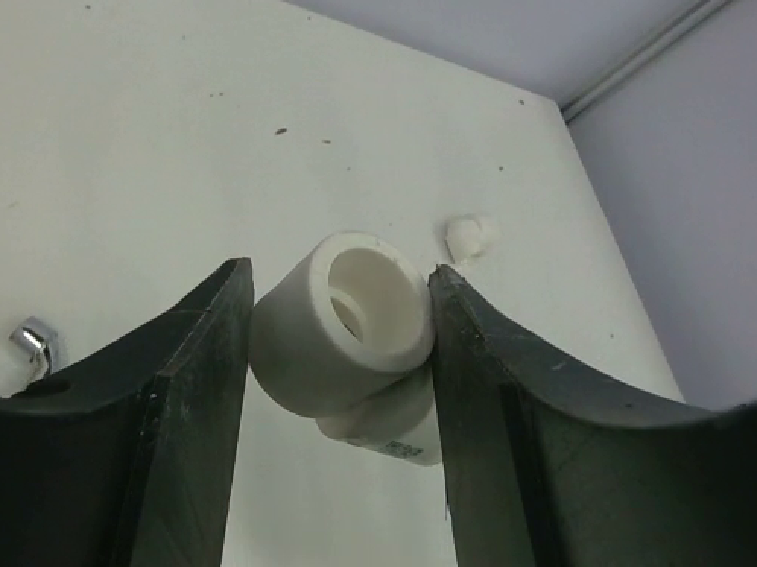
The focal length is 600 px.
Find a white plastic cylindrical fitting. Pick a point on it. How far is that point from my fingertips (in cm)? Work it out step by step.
Where the fingertips would meet: at (338, 281), depth: about 14.9 cm
White plastic cylindrical fitting: at (342, 329), depth: about 11.7 cm
Ahead = object depth - fingertip depth = 11.7 - 14.9 = -3.2 cm
Right of the fingertips: about 0.1 cm
Down from the fingertips: about 0.5 cm
Distance = sqrt(ahead^2 + right^2 + down^2) = sqrt((-3.2)^2 + 0.1^2 + 0.5^2) = 3.2 cm
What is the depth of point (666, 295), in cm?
79.0
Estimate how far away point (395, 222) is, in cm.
59.4
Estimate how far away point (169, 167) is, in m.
0.483
